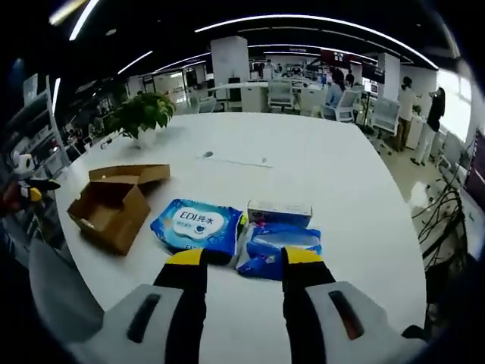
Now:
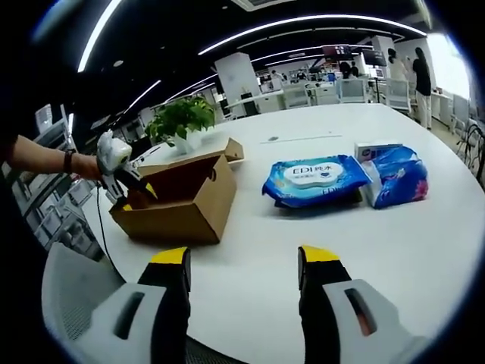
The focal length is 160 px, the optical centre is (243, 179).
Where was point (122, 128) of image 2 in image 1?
[108, 94]
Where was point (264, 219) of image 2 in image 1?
[154, 246]
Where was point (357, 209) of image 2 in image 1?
[222, 268]
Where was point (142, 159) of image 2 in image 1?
[108, 141]
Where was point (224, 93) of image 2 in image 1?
[213, 74]
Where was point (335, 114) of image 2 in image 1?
[292, 131]
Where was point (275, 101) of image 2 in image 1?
[257, 93]
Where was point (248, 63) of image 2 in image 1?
[244, 48]
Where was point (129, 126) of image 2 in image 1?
[116, 91]
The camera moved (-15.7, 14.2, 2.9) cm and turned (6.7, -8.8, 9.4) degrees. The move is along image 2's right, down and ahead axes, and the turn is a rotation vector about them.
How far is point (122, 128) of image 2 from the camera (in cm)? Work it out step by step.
Same point in image 1: (108, 94)
Lens distortion: too large to triangulate
Depth ≈ 459.6 cm
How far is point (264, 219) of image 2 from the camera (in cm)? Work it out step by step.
Same point in image 1: (154, 246)
Lens distortion: too large to triangulate
Depth ≈ 26.7 cm
